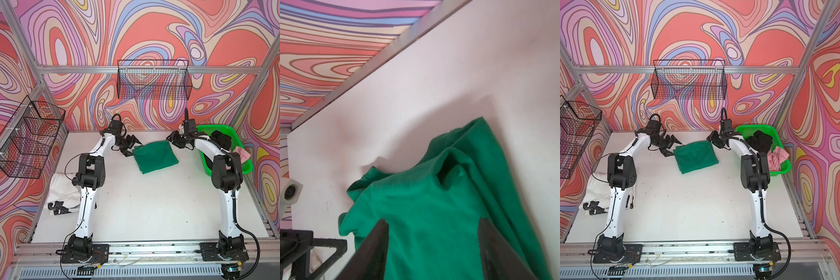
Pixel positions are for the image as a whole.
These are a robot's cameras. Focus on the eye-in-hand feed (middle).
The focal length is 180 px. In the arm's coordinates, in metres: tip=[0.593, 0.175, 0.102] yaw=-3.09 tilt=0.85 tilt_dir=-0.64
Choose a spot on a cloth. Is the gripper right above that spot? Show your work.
Cloth: pixel (434, 202)
Where the gripper would land: (474, 200)
Offset right in the picture ≈ -0.036 m
Offset up in the picture ≈ -0.009 m
Picture right, in the arm's axes = (cos(yaw), sin(yaw)) = (cos(-3.09), sin(-3.09)) = (-0.999, -0.052)
Picture up, in the arm's axes = (-sin(yaw), cos(yaw)) = (0.052, -0.999)
Move = offset right * picture right + offset up * picture up = -0.036 * (-0.999, -0.052) + (-0.009) * (0.052, -0.999) = (0.035, 0.011) m
Goal = tip + move = (0.593, 0.175) + (0.035, 0.011) = (0.628, 0.186) m
Distance to move = sqrt(0.035^2 + 0.011^2) = 0.037 m
Lined up (within 0.02 m)? 0.037 >= 0.02, so no
